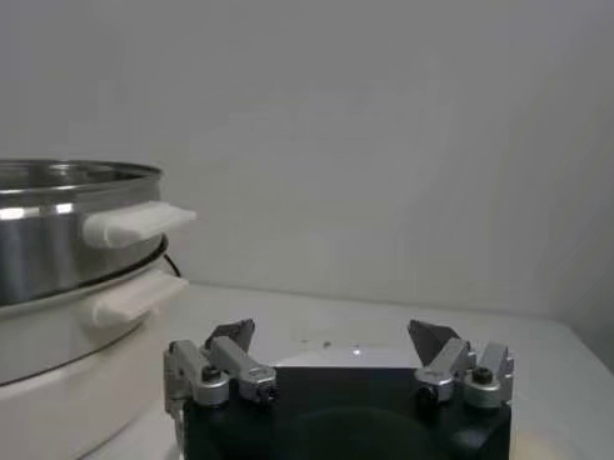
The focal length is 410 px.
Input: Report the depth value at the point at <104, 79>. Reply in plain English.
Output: The scene depth at the point at <104, 79> is 0.689 m.
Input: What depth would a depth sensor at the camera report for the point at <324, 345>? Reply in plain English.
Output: The camera sees the point at <324, 345> at a depth of 0.521 m.
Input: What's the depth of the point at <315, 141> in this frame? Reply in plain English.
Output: Measured from the camera, the point at <315, 141> is 0.617 m away.
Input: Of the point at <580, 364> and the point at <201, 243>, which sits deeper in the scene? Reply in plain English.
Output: From the camera's viewpoint, the farther of the point at <580, 364> and the point at <201, 243> is the point at <201, 243>.
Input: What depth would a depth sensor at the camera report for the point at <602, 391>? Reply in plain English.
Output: As far as I can tell, the point at <602, 391> is 0.490 m from the camera.
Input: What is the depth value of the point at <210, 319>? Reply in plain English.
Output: The point at <210, 319> has a depth from the camera of 0.552 m.
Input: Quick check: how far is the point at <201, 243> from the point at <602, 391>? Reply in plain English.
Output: The 3D distance between the point at <201, 243> and the point at <602, 391> comes to 0.607 m.
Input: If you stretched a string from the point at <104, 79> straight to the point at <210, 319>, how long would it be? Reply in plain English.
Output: The Euclidean distance from the point at <104, 79> to the point at <210, 319> measures 0.449 m.
